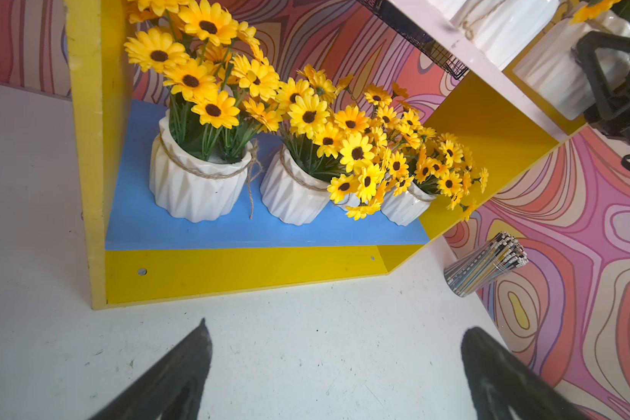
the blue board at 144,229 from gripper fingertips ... 23 centimeters
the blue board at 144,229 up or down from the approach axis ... down
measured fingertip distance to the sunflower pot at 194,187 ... 20 centimeters
